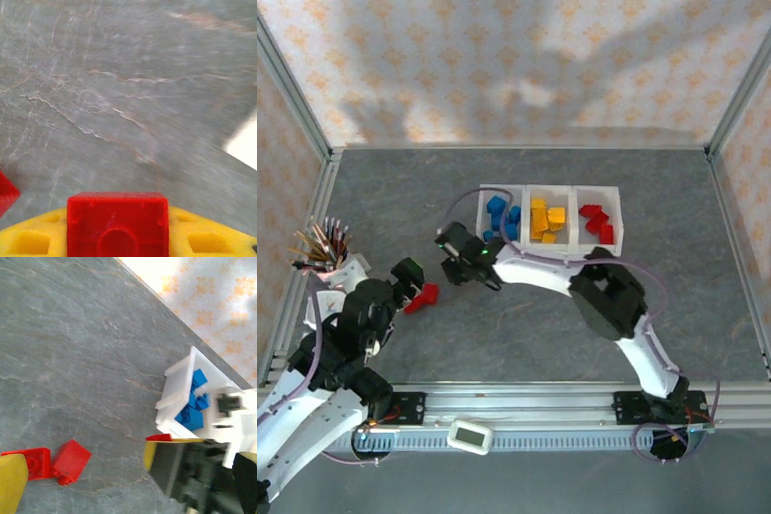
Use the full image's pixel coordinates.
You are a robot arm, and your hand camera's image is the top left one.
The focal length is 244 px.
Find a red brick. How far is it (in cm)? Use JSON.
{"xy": [116, 229], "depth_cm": 6.9}
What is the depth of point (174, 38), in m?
0.167
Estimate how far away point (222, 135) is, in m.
0.151
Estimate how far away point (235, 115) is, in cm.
15.2
